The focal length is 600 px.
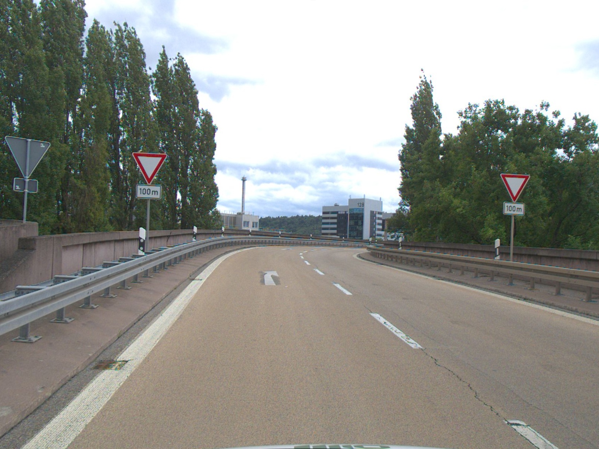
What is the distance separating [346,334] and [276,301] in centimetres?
367

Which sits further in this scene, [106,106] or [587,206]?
[106,106]

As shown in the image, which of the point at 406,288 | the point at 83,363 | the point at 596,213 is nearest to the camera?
the point at 83,363

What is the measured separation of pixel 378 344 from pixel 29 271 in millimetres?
5269

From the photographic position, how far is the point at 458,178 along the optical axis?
3125cm

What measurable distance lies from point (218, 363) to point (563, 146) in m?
27.4

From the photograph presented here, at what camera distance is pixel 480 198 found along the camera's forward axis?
26790 millimetres

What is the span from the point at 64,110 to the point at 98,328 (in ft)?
102

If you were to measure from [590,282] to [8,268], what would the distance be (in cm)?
1094

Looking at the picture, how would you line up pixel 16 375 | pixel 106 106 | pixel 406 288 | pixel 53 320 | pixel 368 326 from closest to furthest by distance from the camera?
1. pixel 16 375
2. pixel 53 320
3. pixel 368 326
4. pixel 406 288
5. pixel 106 106

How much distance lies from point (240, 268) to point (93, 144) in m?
28.2

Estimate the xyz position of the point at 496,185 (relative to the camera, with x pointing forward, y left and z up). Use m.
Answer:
(26.13, -8.58, 1.63)

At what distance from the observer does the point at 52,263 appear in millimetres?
10451

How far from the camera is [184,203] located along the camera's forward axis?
6014 cm

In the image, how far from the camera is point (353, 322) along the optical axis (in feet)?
31.5

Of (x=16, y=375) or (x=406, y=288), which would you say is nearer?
(x=16, y=375)

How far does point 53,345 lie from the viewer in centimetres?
704

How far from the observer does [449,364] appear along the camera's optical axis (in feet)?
22.1

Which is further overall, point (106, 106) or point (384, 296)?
point (106, 106)

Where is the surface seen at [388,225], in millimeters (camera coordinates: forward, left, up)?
(55532, -8173, -124)

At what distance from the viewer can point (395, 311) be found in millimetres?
10982

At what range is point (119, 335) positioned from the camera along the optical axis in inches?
311

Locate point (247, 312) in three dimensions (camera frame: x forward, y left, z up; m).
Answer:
(10.49, 0.90, -1.45)
